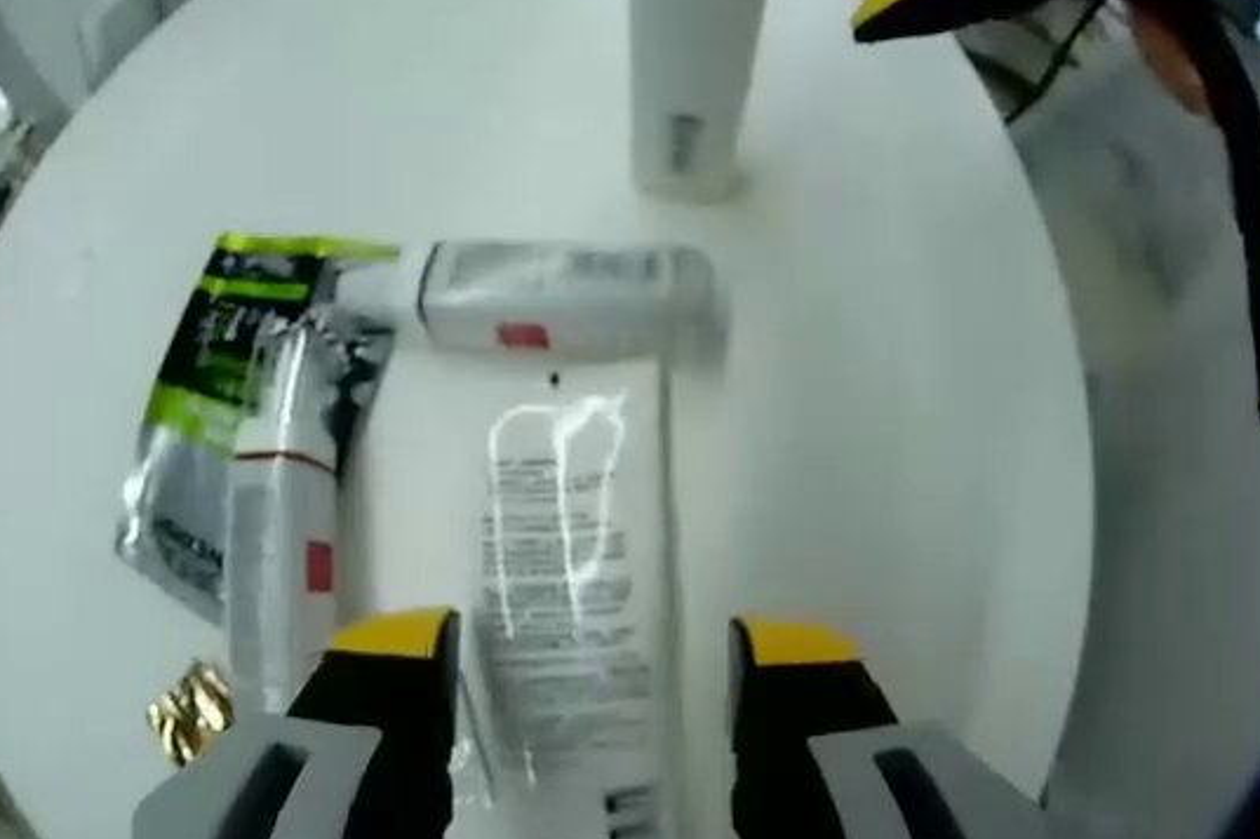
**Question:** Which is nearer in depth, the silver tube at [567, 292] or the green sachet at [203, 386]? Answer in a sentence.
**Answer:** Between the silver tube at [567, 292] and the green sachet at [203, 386], the one that comes first in depth is the silver tube.

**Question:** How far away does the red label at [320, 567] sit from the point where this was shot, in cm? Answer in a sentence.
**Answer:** The red label at [320, 567] has a depth from the camera of 12 centimetres.

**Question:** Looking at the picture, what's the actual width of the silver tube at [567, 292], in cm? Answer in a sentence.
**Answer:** The silver tube at [567, 292] is roughly 3 centimetres across.

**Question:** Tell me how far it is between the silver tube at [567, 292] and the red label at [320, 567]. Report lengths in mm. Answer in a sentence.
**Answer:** The silver tube at [567, 292] and the red label at [320, 567] sit about 105 millimetres from each other.

